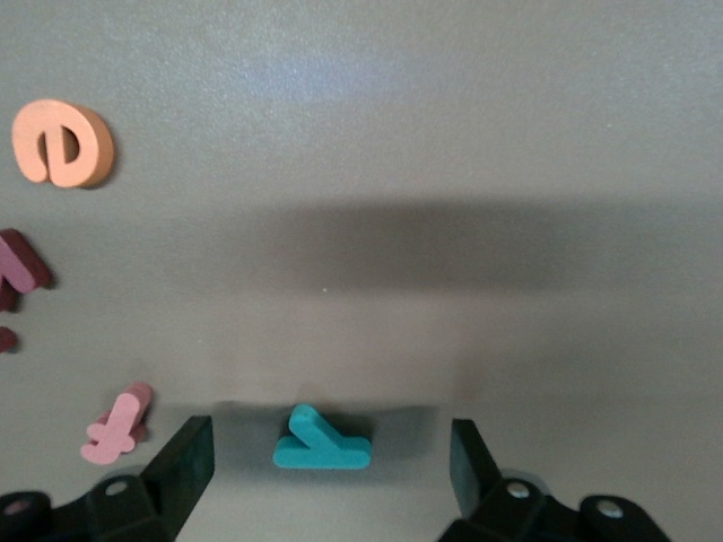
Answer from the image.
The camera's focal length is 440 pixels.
- What's the range from the camera to the point at x=512, y=134?
- Its depth is about 13.5 cm.
- Quick one: depth of the point at x=559, y=53?
- Around 12.9 cm.
- ok so the point at x=287, y=251 and the point at x=604, y=507, which one is further away from the camera in this shot
- It would be the point at x=287, y=251.
